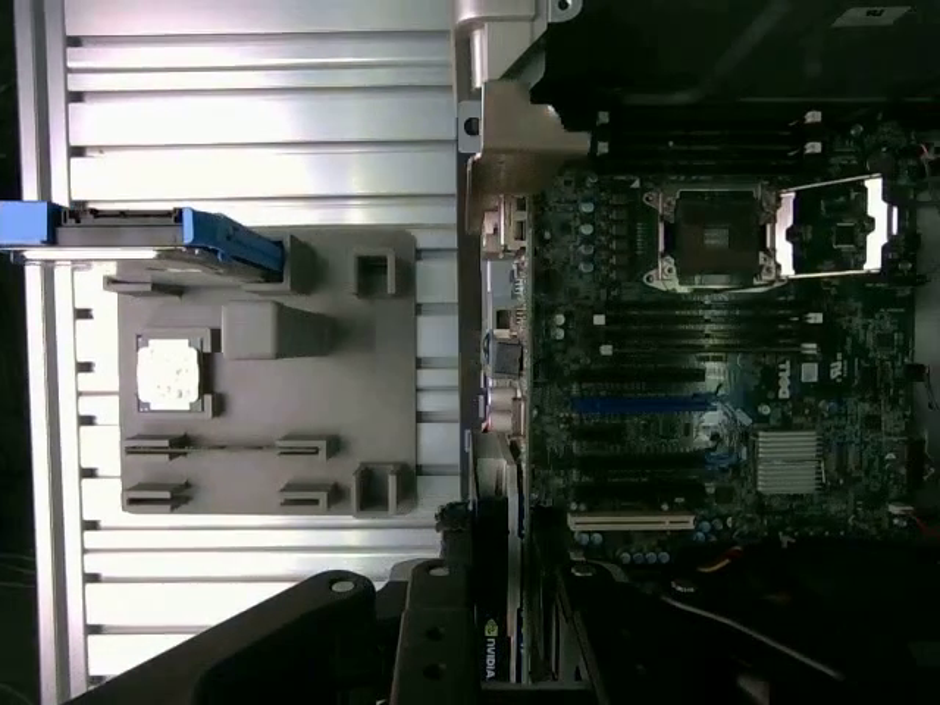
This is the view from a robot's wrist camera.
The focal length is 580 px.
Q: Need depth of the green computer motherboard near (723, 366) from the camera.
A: Roughly 40.9 centimeters from the viewpoint.
